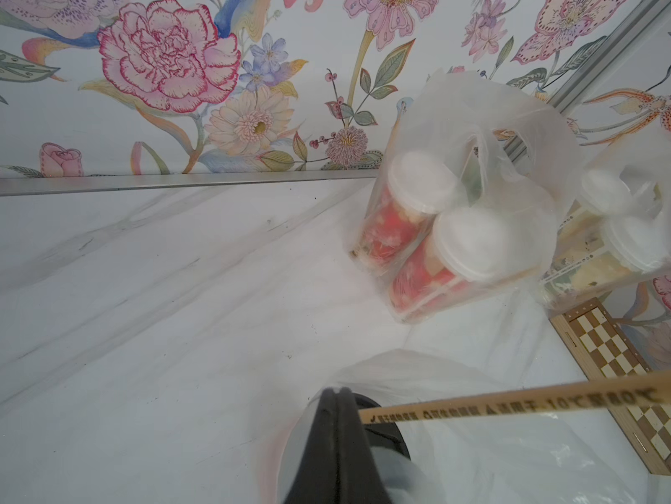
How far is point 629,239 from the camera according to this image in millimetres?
413

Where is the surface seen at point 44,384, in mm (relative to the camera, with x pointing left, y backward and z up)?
(295, -291, -126)

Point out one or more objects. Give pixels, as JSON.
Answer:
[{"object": "clear plastic carrier bag", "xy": [506, 435]}, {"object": "brown paper-wrapped straw", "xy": [550, 395]}]

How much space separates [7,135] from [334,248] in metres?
0.45

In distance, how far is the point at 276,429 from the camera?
1.082ft

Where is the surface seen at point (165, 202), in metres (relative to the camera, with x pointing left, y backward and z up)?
(0.254, -0.423, 0.070)

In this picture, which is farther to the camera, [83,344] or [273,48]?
[273,48]

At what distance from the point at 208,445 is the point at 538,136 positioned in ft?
1.46

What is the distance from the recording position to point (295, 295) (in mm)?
412

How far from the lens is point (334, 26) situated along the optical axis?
0.38m

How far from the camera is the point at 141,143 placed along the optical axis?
41.6 cm

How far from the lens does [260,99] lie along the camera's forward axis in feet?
1.39

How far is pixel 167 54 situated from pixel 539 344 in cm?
69.8

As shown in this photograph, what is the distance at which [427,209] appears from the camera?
318mm

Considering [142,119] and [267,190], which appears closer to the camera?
[142,119]

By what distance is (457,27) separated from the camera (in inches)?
16.83

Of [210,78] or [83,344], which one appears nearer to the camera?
[83,344]

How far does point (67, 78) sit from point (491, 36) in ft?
1.98
